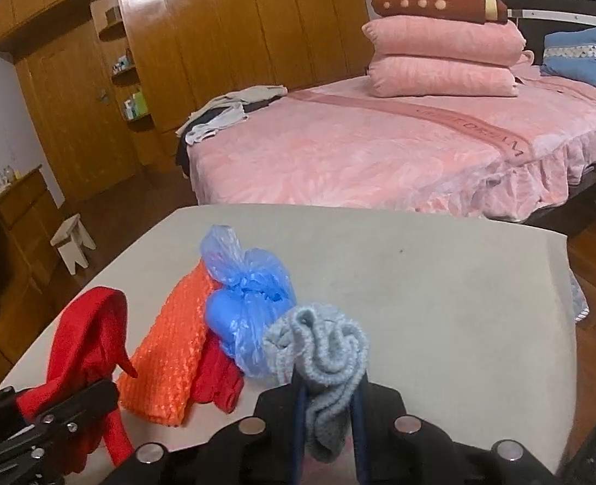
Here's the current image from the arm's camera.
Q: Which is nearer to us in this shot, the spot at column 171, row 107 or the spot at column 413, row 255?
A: The spot at column 413, row 255
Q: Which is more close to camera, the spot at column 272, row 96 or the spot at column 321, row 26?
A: The spot at column 272, row 96
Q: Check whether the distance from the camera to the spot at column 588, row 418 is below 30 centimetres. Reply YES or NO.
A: NO
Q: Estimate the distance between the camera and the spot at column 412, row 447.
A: 6.4 centimetres
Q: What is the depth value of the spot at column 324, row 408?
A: 9.8 centimetres
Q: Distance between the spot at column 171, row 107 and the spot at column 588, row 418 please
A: 332.7 centimetres
